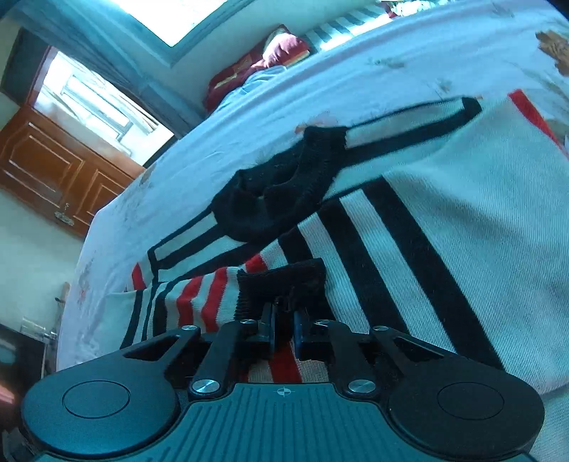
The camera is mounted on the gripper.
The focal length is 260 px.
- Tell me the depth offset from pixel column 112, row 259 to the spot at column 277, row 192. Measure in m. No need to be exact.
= -0.21
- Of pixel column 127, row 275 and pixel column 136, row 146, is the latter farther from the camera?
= Yes.
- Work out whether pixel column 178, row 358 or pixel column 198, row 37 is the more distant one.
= pixel column 198, row 37
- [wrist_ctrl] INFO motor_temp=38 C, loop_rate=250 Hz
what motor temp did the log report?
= The log reported a motor temperature of 38 C.
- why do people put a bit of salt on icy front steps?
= Salt lowers the freezing point of water, so it helps the ice melt.
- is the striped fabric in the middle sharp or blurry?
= Slightly soft, but mostly clear.
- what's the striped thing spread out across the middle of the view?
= It's a piece of striped fabric that looks like a shirt or similar garment.
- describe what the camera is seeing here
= A black two-fingered gripper is over a striped garment lying on a pale blue sheet, with a wooden door and a bright window in the background.
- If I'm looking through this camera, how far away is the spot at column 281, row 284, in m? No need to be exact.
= 0.16
